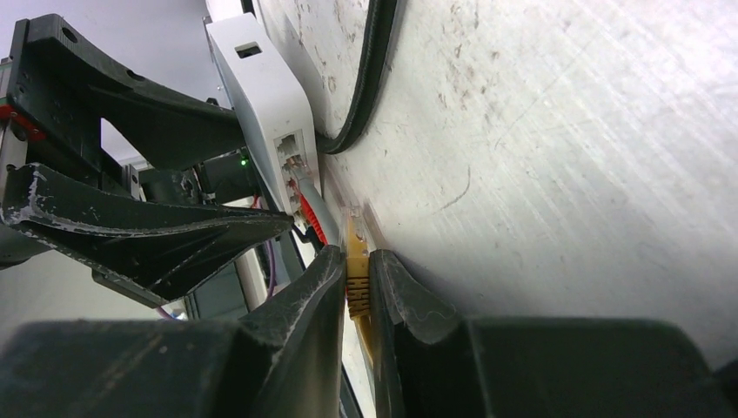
Q: Work out how far the plug at (357, 283) is from the camera's viewpoint.
A: 0.23m
B: 0.08m
C: 0.04m
D: 0.13m
A: D
Q: Give the depth of pixel (230, 343) relative to the camera. Give it in m. No need to be exact.
A: 0.03m.
Q: Camera distance of pixel (700, 306)?
A: 0.10m
B: 0.05m
C: 0.02m
D: 0.01m
A: B
Q: Tell which is farther away: pixel (396, 179) or pixel (154, 126).
A: pixel (154, 126)
B: pixel (396, 179)
A: A
